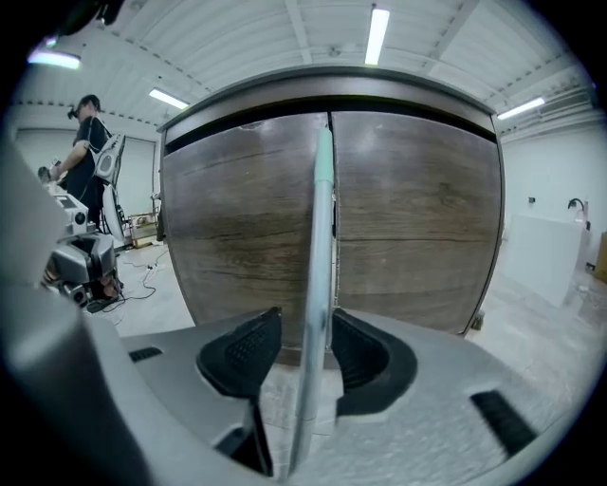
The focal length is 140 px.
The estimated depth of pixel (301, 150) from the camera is 8.1in.
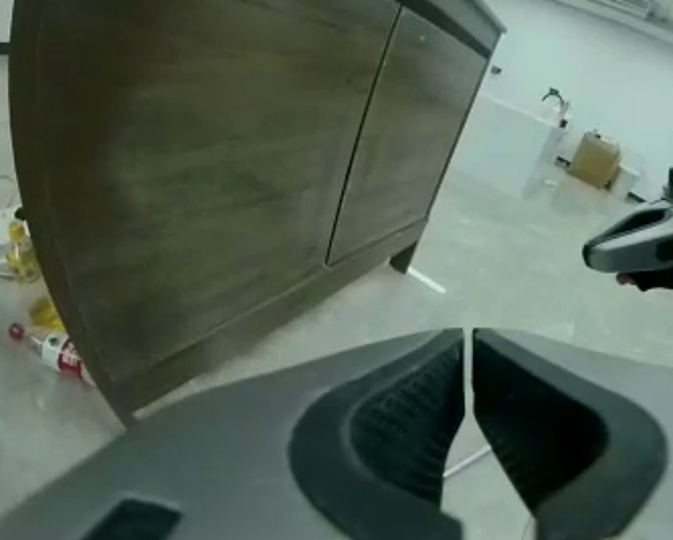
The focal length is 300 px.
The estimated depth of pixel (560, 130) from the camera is 69.7in.
